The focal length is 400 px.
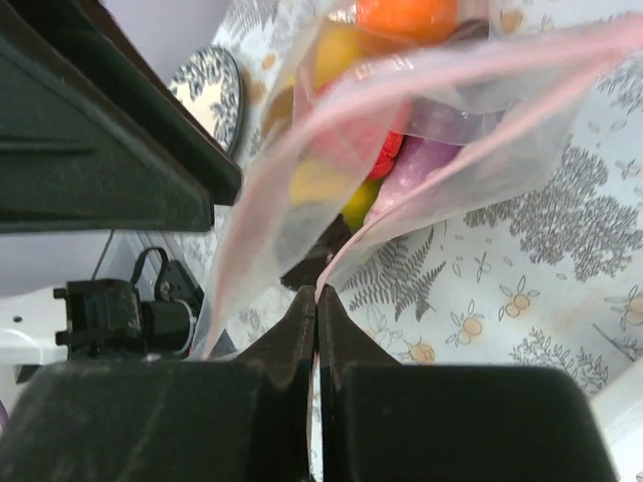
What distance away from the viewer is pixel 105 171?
0.329ft

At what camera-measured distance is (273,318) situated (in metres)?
0.40

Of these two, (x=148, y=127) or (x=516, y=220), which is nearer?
(x=148, y=127)

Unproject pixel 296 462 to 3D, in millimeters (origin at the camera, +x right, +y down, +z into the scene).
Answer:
(-4, 36, 65)

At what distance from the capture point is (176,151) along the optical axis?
132 mm

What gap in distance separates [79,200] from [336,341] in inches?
3.03

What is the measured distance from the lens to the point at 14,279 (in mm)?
651

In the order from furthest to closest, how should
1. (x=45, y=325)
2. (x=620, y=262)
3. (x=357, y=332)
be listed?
(x=45, y=325)
(x=620, y=262)
(x=357, y=332)

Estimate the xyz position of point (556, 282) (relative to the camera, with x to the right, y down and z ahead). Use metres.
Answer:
(0.146, 0.023, 0.243)

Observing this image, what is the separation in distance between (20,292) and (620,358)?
2.694ft

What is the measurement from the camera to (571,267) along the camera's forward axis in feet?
0.79

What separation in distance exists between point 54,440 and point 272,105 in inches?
17.51

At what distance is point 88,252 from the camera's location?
2.308 ft

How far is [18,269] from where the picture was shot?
2.120ft

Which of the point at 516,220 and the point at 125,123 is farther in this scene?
the point at 516,220

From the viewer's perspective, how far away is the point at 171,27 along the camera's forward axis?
559 mm

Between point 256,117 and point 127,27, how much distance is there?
0.24m
